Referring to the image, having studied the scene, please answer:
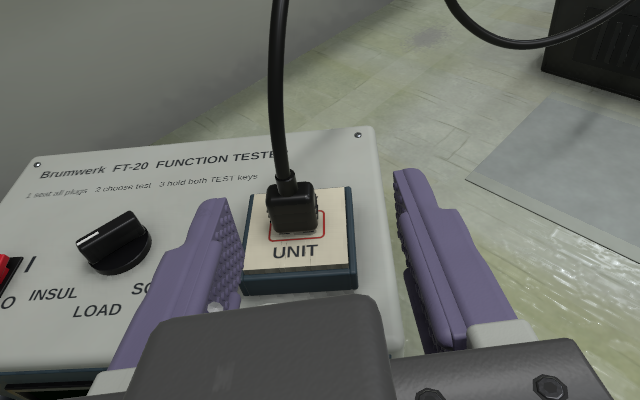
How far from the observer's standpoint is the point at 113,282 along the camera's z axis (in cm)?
23.3

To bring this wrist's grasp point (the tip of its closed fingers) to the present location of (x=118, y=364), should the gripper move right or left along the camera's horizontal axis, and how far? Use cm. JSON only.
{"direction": "left", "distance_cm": 4.3}

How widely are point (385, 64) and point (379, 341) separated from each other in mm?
543

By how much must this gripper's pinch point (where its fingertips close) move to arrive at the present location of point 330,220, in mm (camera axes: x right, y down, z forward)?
(8, 5, 62)

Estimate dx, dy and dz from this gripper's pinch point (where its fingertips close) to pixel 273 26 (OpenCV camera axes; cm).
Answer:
(-1.6, -7.4, 0.6)

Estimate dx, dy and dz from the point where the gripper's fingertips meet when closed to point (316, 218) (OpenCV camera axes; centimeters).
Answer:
(0.0, 0.4, 5.2)

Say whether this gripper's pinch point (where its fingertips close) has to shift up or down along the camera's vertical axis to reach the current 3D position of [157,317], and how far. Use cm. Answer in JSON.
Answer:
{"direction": "down", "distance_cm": 2.3}

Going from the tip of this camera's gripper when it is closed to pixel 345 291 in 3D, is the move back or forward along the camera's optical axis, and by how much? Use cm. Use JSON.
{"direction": "forward", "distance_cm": 5.3}

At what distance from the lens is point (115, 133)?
1.690 ft

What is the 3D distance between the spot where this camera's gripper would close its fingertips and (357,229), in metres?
0.084

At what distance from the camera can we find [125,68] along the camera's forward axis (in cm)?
48.8

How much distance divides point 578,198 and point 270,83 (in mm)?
311

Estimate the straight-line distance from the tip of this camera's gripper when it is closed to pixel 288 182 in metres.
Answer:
0.039

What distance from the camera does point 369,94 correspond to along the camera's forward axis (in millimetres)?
506

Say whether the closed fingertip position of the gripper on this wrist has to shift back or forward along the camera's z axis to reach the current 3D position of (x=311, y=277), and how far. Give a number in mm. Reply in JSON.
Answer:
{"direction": "forward", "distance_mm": 44}

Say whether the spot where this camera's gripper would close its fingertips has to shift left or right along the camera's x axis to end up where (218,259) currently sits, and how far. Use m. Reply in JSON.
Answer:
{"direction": "left", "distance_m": 0.029}

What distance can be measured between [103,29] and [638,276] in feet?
1.795

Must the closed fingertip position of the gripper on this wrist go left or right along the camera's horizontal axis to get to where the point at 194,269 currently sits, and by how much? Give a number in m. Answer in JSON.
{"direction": "left", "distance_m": 0.034}

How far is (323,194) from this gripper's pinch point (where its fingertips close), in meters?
0.076

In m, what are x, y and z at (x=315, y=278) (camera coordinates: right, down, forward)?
(-0.002, 0.038, 0.203)
